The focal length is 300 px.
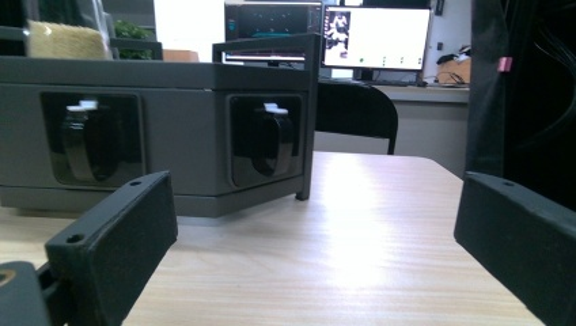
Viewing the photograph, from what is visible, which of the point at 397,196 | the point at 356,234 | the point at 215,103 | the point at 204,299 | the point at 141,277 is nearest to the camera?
the point at 141,277

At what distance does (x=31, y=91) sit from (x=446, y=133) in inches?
68.20

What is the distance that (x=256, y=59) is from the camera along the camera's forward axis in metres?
1.884

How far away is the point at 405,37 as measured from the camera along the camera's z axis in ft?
5.581

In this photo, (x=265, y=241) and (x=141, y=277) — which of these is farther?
(x=265, y=241)

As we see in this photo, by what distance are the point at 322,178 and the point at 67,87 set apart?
30.1 cm

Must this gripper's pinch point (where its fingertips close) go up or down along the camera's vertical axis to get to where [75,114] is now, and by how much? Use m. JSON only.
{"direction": "up", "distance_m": 0.042}

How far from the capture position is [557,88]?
1.093 meters

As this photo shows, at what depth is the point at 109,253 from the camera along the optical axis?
0.064 m

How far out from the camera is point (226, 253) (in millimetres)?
218

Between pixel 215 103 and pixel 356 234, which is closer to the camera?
pixel 215 103

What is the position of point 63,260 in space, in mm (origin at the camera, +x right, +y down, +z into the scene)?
(-44, 19, 57)

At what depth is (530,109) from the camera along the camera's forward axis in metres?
1.161

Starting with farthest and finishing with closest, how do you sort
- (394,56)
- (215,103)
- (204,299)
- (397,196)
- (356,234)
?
(394,56)
(397,196)
(356,234)
(215,103)
(204,299)

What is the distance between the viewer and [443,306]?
173 mm

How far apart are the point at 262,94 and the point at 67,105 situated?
0.146 m

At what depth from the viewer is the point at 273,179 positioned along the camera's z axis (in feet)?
0.879

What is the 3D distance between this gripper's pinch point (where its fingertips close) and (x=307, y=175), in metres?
0.195

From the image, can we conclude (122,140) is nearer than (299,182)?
Yes

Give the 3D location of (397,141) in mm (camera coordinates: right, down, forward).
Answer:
(617, -124, 1640)

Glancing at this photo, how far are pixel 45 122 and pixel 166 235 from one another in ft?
0.668

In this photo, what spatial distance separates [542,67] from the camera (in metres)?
1.124

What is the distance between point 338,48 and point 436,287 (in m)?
1.777

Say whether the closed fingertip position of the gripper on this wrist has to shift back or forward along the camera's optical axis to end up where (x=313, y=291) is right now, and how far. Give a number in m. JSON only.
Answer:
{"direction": "forward", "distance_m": 0.070}

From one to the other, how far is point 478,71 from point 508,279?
148.1 centimetres

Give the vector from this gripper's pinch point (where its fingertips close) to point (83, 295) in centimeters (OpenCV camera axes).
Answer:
(-5.0, 1.8, -5.3)

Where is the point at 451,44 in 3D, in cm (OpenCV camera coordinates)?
(262.0, -190.4, 464.7)
